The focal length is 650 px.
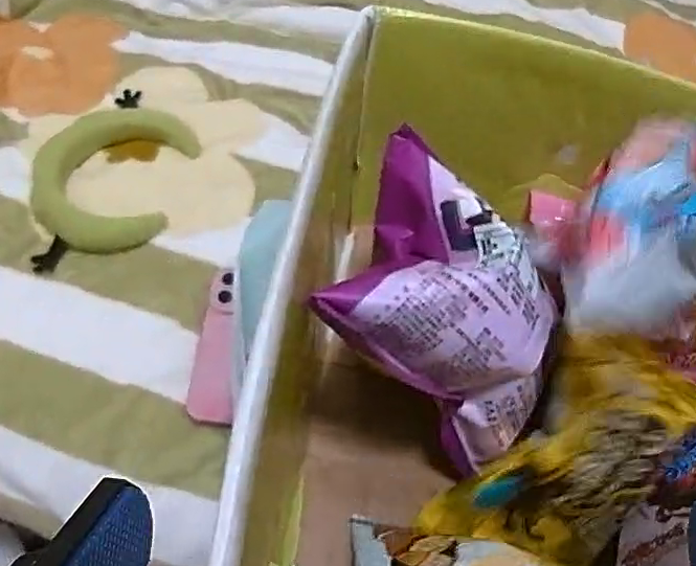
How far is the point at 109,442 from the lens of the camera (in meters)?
0.489

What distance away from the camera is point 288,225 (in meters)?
0.199

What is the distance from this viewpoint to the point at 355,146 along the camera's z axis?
0.306 metres

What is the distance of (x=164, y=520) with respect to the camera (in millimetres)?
473

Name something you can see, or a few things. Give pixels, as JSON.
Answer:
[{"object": "green box", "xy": [277, 398]}]

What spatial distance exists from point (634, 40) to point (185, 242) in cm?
69.8

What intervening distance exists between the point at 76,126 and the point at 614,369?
1.957ft

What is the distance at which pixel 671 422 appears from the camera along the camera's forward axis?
217 mm

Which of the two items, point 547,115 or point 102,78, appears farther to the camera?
point 102,78

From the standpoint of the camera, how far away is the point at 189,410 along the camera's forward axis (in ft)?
1.635

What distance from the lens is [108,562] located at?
0.095m

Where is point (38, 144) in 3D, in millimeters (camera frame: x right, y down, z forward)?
(-334, -148, 623)

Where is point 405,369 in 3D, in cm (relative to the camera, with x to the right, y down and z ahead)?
(2.0, 3.1, 22.9)

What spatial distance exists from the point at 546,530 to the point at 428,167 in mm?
151

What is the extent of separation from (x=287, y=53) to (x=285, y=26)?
5.1cm

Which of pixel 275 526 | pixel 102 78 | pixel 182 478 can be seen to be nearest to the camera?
pixel 275 526

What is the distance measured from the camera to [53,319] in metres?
0.526

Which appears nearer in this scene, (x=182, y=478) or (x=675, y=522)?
(x=675, y=522)
